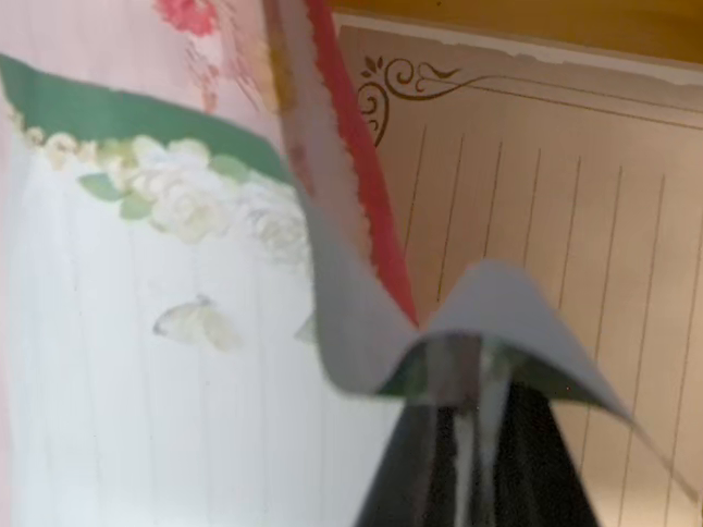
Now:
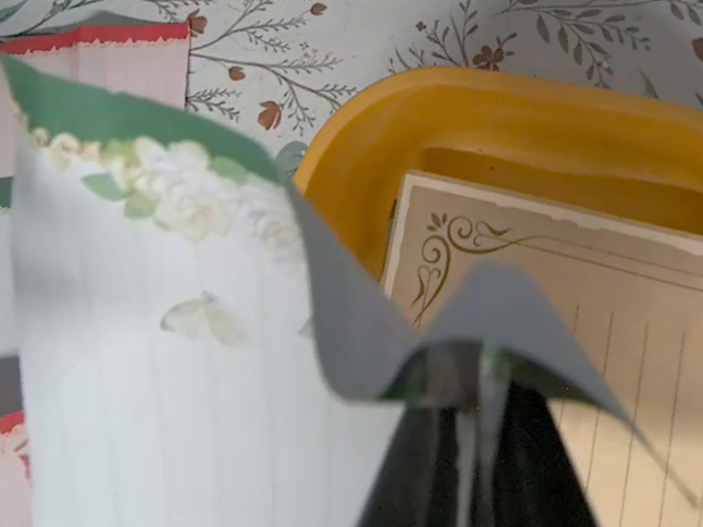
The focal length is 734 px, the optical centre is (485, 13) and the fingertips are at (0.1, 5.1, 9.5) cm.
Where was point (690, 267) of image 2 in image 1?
[672, 100]
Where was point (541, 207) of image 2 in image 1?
[495, 42]
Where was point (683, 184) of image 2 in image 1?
[664, 6]
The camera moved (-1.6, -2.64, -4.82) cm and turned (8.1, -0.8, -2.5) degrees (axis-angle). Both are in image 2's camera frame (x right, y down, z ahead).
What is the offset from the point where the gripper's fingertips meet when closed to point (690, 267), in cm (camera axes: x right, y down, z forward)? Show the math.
In image 1: (672, 100)
Lens distortion: small, but non-square pixels can throw off triangulation
Depth ≈ 25.4 cm
Right of the camera ≈ 7.1 cm
Down from the camera ≈ 8.2 cm
Offset = (right, down, depth) − fingertips = (7.1, 8.2, 25.4) − (0.1, 5.1, 9.5) = (7.0, 3.1, 15.9) cm
Between the fingers? no
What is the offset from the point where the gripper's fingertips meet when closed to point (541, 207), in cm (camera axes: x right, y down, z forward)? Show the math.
In image 1: (495, 42)
Lens distortion: small, but non-square pixels can throw off triangulation
Depth ≈ 27.6 cm
Right of the camera ≈ 2.1 cm
Down from the camera ≈ 6.8 cm
Offset = (right, down, depth) − fingertips = (2.1, 6.8, 27.6) − (0.1, 5.1, 9.5) = (2.0, 1.7, 18.1) cm
Between the fingers? no
